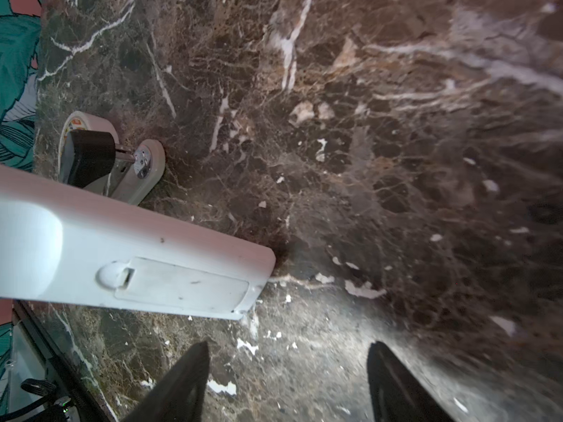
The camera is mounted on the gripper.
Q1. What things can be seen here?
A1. A long white plastic object, a small black and white item, green fabric, some dark equipment at the edge and a brown marbled surface.

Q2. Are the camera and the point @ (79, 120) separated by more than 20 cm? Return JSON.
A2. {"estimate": true}

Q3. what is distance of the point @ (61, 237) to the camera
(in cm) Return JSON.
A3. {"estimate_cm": 8.8}

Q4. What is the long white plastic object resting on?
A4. A brown marbled surface

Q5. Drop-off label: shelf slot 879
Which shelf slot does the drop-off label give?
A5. Slot 879

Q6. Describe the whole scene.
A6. A dark brown marbled surface with pale veins and specks fills most of the view. A long white plastic object reaches in from the left, with a smaller black and white item just beyond it. Green fabric shows at the left edge, and two dark gripper fingers poke in from the bottom.

